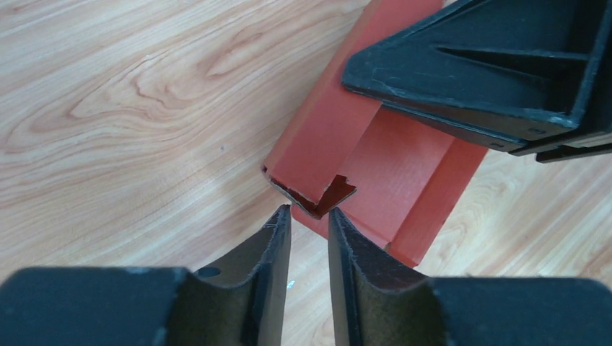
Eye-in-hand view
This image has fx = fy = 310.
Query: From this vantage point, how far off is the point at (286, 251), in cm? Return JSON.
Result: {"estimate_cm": 11.8}
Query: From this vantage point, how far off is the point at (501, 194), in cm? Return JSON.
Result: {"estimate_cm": 24.7}
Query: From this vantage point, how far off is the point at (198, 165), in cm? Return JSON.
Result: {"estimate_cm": 19.7}
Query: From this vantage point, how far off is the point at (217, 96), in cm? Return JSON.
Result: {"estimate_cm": 20.3}
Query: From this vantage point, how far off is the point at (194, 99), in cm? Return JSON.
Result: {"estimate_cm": 20.0}
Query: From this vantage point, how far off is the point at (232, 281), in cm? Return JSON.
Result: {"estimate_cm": 6.6}
